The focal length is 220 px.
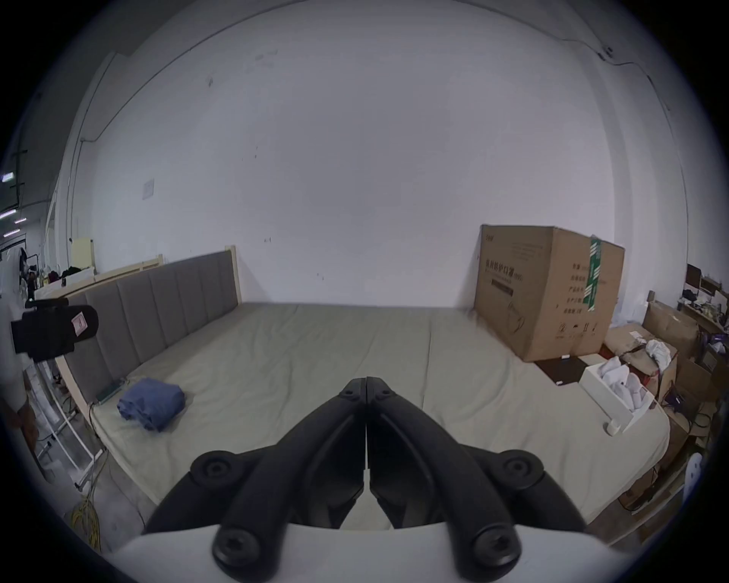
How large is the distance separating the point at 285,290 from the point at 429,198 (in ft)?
3.25

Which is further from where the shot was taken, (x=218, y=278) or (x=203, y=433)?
(x=218, y=278)

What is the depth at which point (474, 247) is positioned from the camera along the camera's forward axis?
110.0cm

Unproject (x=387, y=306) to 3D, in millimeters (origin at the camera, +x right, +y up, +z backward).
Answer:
(135, -83, -1226)

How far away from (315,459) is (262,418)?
51.6 cm

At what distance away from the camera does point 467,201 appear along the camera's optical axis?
1032 millimetres

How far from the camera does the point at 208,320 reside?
0.96 metres

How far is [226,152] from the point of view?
1.05 metres

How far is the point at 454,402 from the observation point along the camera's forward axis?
0.49 meters

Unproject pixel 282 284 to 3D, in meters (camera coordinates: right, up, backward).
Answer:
(-0.500, 0.043, -1.256)

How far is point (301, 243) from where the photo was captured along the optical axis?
1.18m

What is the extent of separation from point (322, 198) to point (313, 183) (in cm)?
10.7

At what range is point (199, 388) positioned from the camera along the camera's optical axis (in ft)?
1.60

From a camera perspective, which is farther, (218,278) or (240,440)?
(218,278)

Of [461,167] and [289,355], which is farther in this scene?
[461,167]

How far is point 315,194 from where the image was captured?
3.608 feet

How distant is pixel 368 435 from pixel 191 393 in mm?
678

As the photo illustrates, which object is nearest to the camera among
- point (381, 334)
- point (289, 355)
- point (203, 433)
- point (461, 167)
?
point (203, 433)

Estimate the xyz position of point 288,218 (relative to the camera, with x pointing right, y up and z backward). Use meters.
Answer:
(-0.436, 0.423, -1.148)

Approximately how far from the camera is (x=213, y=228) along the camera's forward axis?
1192 millimetres

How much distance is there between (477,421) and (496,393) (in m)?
0.14

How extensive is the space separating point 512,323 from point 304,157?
133.5 cm

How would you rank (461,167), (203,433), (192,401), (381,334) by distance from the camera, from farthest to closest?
1. (461,167)
2. (381,334)
3. (192,401)
4. (203,433)
